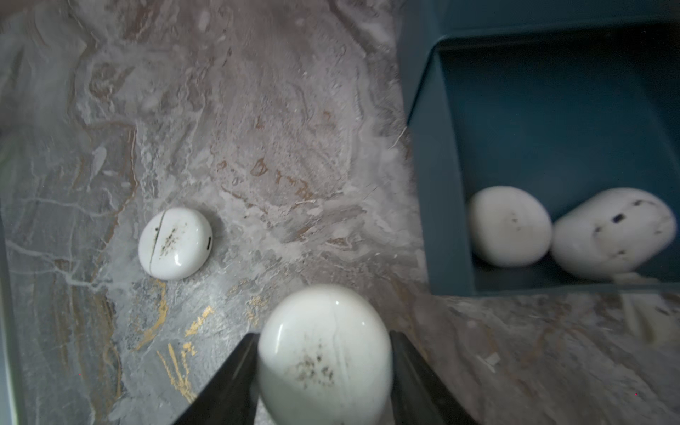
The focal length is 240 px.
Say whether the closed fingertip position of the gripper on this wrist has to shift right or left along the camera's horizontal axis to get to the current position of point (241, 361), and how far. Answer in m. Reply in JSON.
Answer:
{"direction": "left", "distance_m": 0.028}

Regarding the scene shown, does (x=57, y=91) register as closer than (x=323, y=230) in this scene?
No

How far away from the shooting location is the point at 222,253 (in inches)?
7.07

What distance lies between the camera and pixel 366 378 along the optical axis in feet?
0.242

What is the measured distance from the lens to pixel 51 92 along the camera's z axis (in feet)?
0.841

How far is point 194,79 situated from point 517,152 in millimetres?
303

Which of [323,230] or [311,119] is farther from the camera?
[311,119]

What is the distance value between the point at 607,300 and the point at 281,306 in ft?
0.663

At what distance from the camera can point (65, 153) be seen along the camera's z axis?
0.741 feet

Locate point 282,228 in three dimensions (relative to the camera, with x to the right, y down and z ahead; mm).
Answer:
(-34, 14, 182)

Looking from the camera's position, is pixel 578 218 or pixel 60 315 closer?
pixel 578 218

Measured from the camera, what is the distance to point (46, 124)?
0.241 metres

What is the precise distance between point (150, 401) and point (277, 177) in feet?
0.535

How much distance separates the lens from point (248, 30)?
0.266 meters

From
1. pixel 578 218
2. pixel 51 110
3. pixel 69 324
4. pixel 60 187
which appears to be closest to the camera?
pixel 578 218

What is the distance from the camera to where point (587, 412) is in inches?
5.16

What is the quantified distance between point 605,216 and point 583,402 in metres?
0.097

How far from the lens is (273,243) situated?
17.9 centimetres

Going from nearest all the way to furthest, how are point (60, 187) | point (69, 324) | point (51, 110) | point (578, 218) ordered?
point (578, 218) → point (69, 324) → point (60, 187) → point (51, 110)

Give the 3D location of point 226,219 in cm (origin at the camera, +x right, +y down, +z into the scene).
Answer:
(-7.9, 0.7, 18.9)

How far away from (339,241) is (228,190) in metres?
0.101

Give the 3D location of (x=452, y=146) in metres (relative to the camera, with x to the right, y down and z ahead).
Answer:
(0.064, -0.030, 0.120)

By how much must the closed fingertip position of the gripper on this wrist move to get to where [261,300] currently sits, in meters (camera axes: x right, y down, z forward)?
(-0.046, 0.008, 0.070)

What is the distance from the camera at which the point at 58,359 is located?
164 mm

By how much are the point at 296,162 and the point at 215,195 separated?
72mm

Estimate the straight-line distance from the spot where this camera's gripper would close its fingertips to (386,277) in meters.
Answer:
0.080

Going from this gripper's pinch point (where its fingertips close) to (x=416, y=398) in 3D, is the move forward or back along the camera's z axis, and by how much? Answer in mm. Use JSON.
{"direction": "back", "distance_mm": 28}
